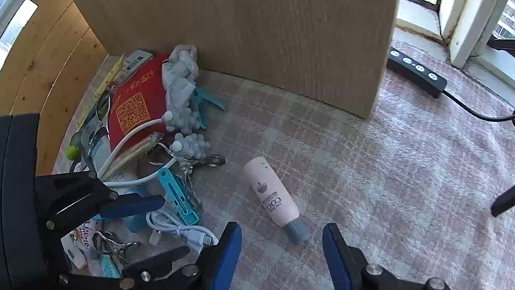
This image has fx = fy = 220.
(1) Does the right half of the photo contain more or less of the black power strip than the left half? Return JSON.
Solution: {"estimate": "more"}
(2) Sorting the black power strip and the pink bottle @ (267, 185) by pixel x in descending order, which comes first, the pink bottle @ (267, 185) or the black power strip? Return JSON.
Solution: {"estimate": "the black power strip"}
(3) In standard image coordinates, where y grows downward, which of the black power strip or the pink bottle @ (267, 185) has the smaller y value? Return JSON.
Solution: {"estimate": "the black power strip"}
